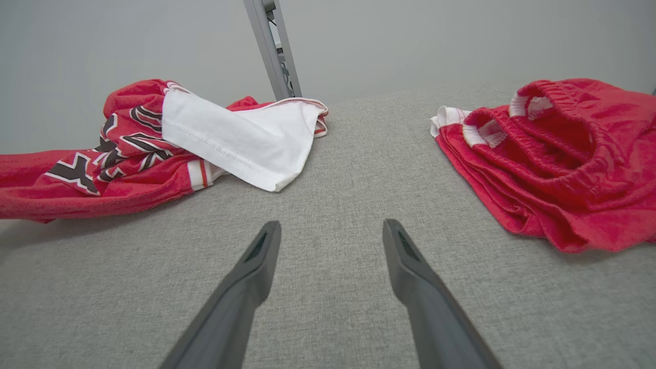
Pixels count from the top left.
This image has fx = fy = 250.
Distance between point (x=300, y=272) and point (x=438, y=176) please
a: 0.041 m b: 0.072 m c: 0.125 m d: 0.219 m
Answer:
c: 0.125 m
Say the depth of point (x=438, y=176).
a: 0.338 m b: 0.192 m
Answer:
b: 0.192 m
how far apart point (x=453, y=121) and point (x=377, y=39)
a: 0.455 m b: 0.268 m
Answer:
a: 0.455 m
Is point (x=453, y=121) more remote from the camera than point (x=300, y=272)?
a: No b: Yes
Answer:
b: Yes
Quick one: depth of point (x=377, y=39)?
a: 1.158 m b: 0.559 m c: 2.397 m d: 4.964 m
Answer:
b: 0.559 m
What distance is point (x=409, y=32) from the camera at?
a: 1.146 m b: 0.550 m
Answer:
b: 0.550 m
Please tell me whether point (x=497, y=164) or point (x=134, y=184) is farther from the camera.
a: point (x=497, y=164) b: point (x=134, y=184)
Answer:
b: point (x=134, y=184)
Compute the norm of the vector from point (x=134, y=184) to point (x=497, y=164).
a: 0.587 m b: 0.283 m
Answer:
b: 0.283 m
